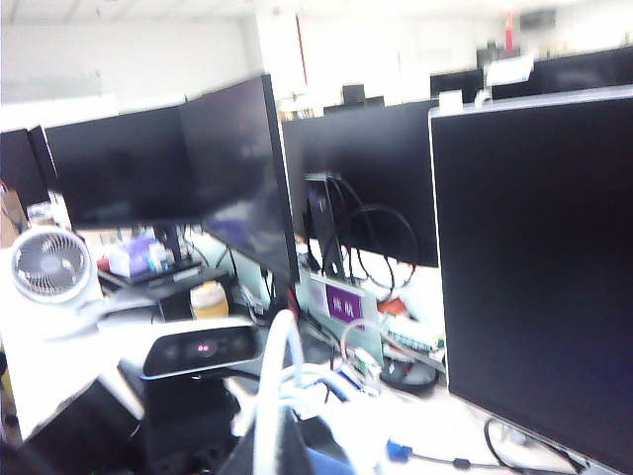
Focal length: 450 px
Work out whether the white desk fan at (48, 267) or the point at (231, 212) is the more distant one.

the white desk fan at (48, 267)

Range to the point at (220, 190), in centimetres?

98.8 centimetres

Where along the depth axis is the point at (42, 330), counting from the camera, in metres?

1.270 metres

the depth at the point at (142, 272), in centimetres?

127.2 centimetres

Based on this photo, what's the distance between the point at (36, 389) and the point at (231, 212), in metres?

0.610 metres

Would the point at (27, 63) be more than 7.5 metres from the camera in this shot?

nope

